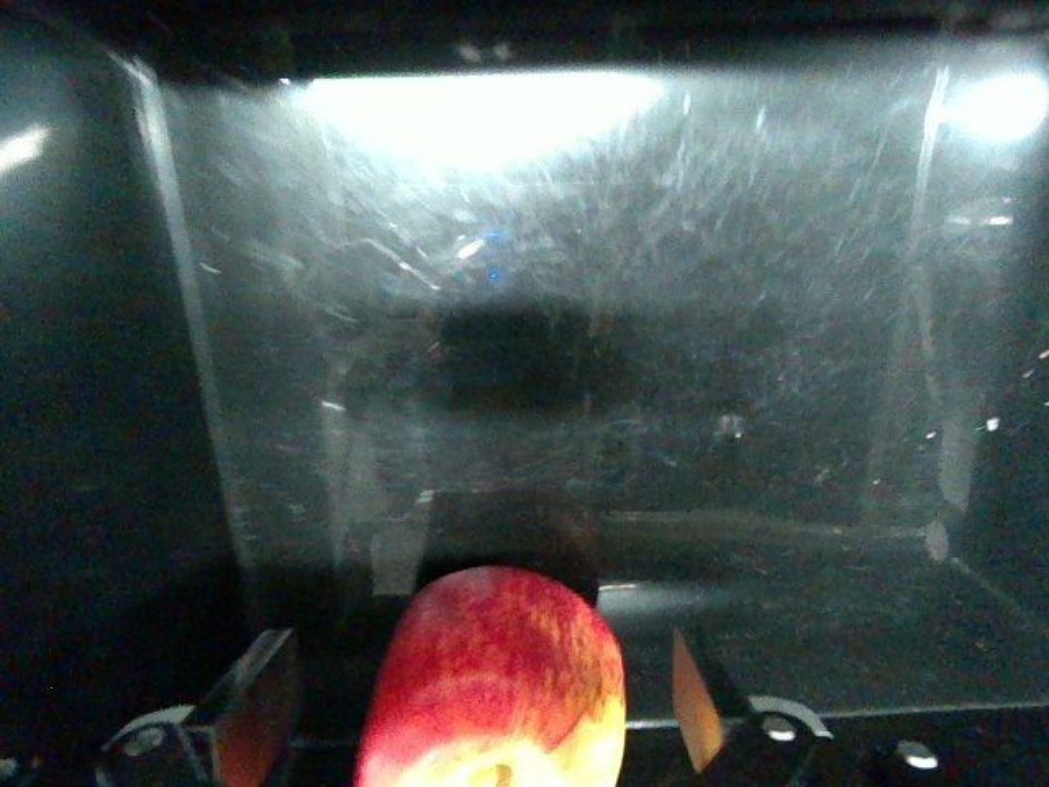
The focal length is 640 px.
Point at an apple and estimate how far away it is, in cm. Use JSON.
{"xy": [500, 692], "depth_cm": 14.5}
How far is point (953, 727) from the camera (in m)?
0.218
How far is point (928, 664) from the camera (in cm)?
21.9
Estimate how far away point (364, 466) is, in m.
0.191
